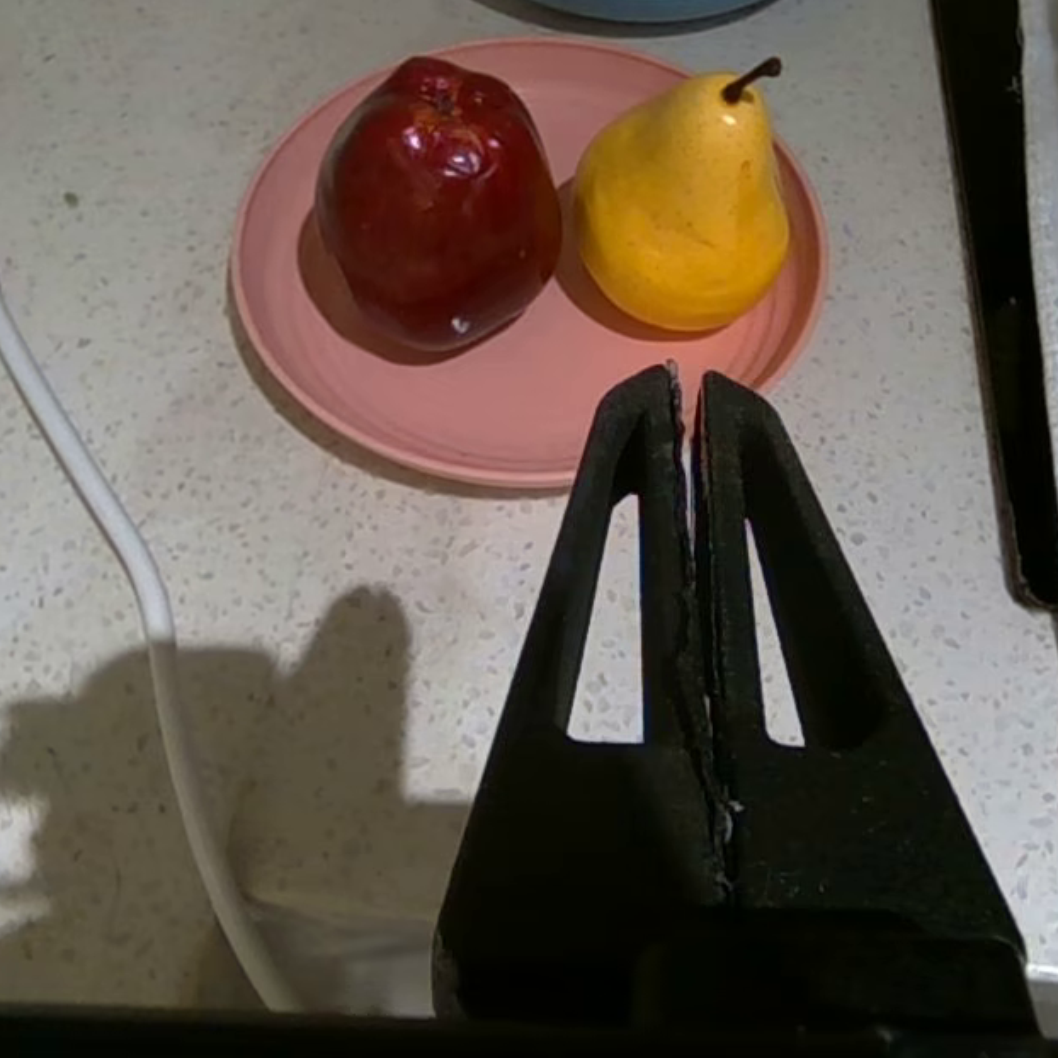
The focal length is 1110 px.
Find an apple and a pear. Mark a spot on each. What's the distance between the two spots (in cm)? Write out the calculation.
Apple: pixel (437, 213), depth ~ 30.9 cm
Pear: pixel (679, 193), depth ~ 32.0 cm
Difference in the image plane ~ 6.9 cm
Depth difference = 32.0 - 30.9 = 1.1 cm
Straight-line distance = sqrt(difference in the image plane**2 + depth difference**2) = sqrt(6.9**2 + 1.1**2) = 7.0 cm
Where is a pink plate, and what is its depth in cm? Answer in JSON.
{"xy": [475, 414], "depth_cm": 34.1}
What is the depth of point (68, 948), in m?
0.261
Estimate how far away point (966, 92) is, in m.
0.430
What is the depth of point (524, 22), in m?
0.445
